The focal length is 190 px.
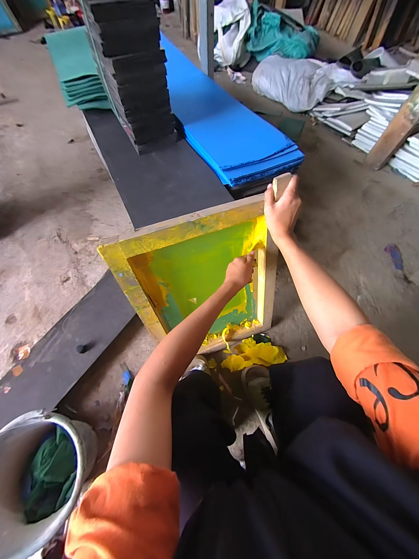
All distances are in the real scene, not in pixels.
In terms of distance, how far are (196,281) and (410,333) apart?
2.769 feet

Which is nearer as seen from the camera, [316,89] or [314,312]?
[314,312]

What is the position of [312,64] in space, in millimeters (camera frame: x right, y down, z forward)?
(710, -1471, 1305)

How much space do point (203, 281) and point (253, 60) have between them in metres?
2.160

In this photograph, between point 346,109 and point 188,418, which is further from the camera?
point 346,109

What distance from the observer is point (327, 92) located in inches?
48.14

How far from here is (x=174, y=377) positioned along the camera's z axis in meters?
0.266

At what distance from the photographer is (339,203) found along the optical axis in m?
0.995

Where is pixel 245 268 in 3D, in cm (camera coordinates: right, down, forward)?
(7.3, -2.3, 38.9)

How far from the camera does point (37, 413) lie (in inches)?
18.41

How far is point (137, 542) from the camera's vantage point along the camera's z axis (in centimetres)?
12.8

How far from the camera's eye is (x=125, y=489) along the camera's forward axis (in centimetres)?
15.1

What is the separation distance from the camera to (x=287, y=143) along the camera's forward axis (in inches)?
24.91

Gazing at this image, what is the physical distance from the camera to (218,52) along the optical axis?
1557 millimetres

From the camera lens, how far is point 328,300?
0.945 ft

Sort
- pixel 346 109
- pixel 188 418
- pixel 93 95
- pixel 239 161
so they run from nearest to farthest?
1. pixel 188 418
2. pixel 239 161
3. pixel 93 95
4. pixel 346 109

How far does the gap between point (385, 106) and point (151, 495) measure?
5.524 feet

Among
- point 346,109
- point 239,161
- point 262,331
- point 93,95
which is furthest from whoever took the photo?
point 346,109

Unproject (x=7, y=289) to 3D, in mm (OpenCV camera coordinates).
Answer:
(-827, 42, 779)

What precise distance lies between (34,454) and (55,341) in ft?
0.942

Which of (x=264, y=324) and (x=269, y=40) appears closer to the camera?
(x=264, y=324)

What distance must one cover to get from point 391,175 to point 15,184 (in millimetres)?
2053

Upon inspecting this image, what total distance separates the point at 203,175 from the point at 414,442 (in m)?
0.740
